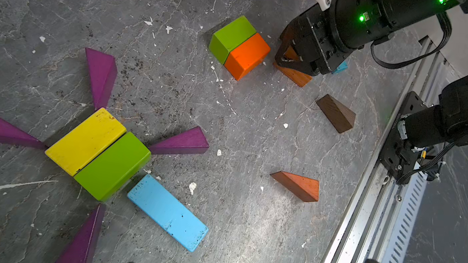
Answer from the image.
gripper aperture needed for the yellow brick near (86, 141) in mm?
31 millimetres
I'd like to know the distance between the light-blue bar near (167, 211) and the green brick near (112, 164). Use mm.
67 millimetres
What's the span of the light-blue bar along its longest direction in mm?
86 millimetres
